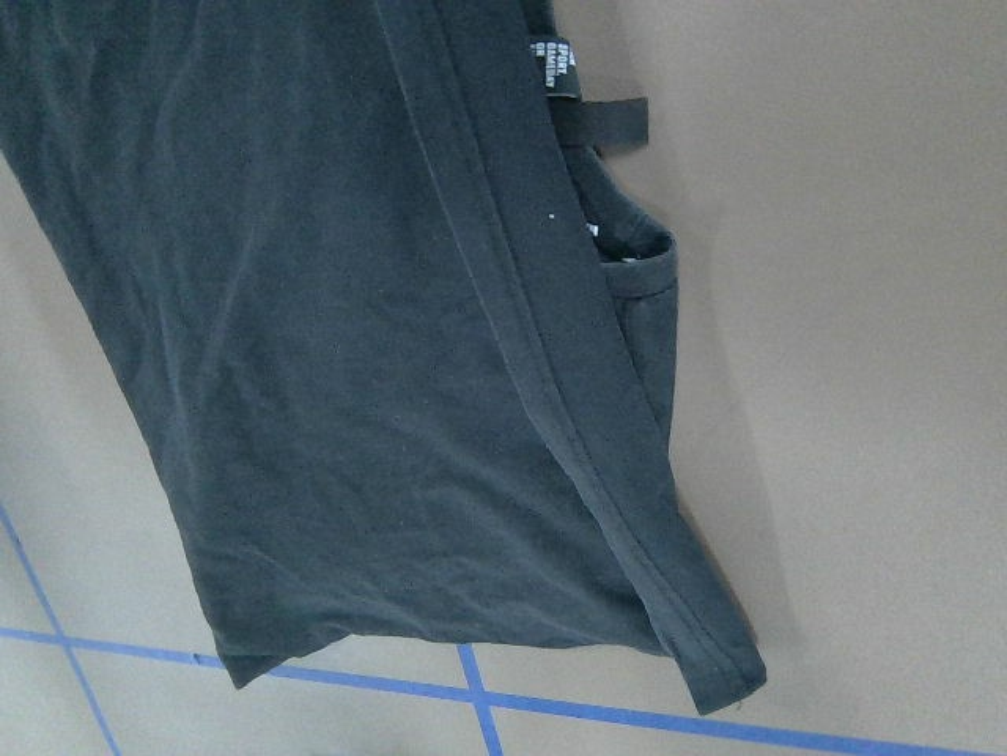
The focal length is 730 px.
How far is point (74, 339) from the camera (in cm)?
43.7
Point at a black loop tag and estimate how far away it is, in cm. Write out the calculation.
Pixel: (554, 54)
Opposite edges: (548, 36), (563, 96)
Size in the image = √((563 − 548)² + (96 − 36)²) = 62 px
Physical size ≈ 2.1 cm
Distance = focal length × physical size ÷ size in the image = 730 × 2.1 ÷ 62 = 24.7 cm
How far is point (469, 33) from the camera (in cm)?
26.2
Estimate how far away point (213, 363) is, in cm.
39.3
